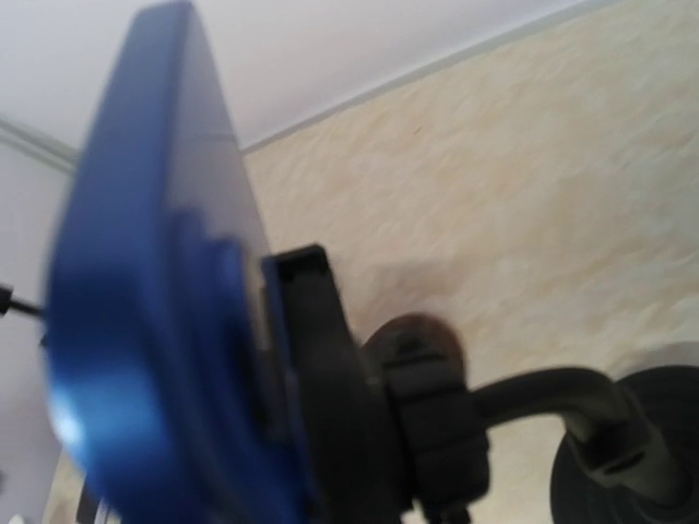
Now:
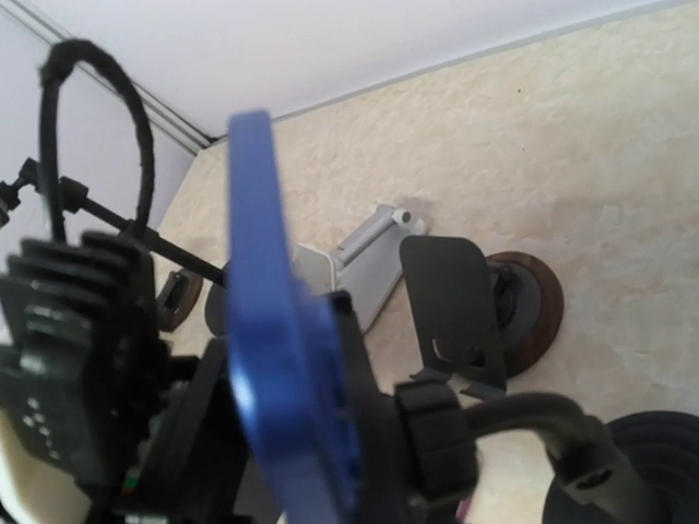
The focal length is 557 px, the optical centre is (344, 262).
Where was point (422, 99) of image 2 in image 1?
[329, 145]
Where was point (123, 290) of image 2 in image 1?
moved
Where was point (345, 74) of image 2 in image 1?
[259, 120]
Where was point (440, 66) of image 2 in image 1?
[346, 104]
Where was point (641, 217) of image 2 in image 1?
[537, 269]
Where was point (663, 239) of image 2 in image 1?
[559, 293]
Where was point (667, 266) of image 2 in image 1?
[564, 324]
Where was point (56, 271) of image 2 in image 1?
moved
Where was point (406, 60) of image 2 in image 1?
[314, 101]
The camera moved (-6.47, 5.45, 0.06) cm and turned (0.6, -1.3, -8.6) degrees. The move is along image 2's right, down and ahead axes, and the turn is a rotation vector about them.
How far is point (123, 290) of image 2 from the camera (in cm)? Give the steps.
Match in image 1: it moved, so can't triangulate
Depth ≈ 10.2 cm
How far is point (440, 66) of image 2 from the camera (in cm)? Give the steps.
Match in image 1: (346, 104)
Lens distortion: too large to triangulate
Depth ≈ 58.4 cm
